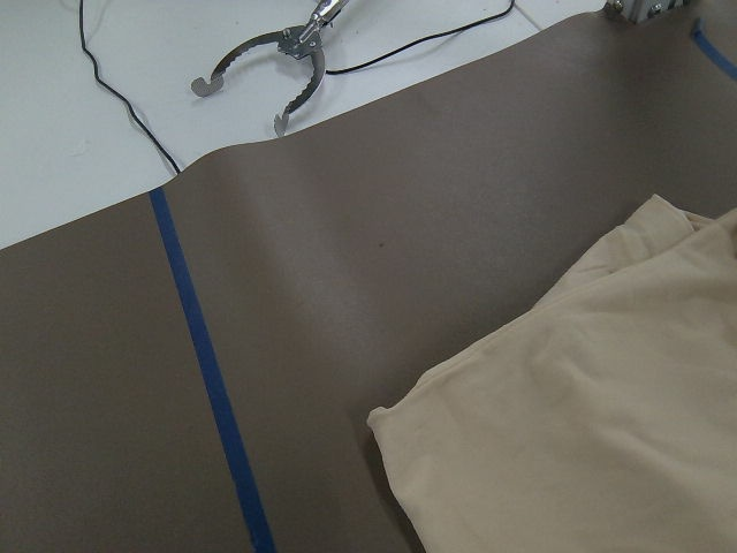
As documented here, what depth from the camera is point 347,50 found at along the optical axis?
58.7 centimetres

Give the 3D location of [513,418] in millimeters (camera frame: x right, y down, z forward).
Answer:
(72, 70, 269)

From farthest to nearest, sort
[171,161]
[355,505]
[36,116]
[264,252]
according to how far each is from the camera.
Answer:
1. [36,116]
2. [171,161]
3. [264,252]
4. [355,505]

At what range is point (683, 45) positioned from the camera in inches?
15.26

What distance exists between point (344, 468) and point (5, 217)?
1.465 feet

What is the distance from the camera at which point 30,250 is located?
1.163ft

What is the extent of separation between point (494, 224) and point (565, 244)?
0.043m

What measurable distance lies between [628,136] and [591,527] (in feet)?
0.799

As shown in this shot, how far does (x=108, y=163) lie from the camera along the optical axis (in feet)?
1.758

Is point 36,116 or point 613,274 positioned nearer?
point 613,274

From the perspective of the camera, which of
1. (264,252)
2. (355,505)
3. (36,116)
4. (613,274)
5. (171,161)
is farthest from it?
(36,116)

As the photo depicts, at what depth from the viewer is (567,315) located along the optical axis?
28.0cm

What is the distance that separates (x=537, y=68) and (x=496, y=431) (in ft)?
0.877

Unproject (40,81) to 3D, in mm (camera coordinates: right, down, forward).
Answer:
(-377, -228, 613)

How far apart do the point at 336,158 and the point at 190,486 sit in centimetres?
22.2

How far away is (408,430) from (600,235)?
0.535ft

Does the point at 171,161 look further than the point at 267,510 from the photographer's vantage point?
Yes

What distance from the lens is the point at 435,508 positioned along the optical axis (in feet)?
0.824

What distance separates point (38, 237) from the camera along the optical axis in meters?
0.359

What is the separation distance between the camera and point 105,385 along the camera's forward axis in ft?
0.985

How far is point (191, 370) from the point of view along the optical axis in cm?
30.0

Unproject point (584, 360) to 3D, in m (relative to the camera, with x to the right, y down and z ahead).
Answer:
(0.112, 0.042, 0.279)

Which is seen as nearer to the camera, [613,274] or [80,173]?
[613,274]
